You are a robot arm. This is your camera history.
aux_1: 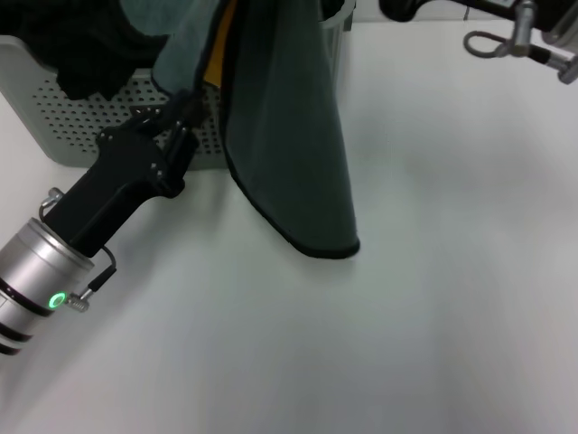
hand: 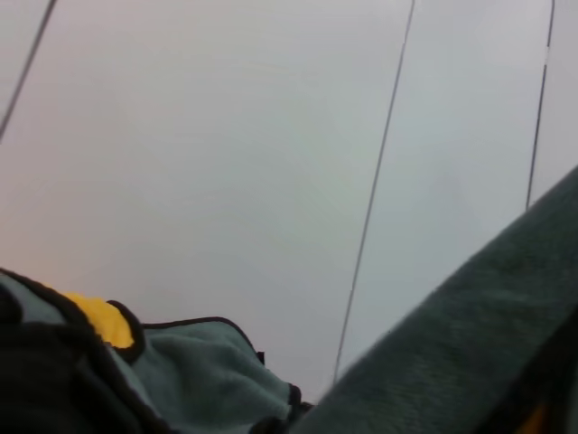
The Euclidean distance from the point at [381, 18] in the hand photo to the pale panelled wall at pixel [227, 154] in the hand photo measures 33.4cm.
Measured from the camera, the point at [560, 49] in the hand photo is 110.8cm away.
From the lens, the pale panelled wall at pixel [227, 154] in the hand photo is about 55.8cm away.
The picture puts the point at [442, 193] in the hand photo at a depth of 83.9cm.
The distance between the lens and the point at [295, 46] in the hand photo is 63.3cm.
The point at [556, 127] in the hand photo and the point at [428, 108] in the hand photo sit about 38.0cm from each other.
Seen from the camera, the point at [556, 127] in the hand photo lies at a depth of 105.1cm.
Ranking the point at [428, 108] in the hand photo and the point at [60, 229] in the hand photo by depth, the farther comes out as the point at [428, 108] in the hand photo.
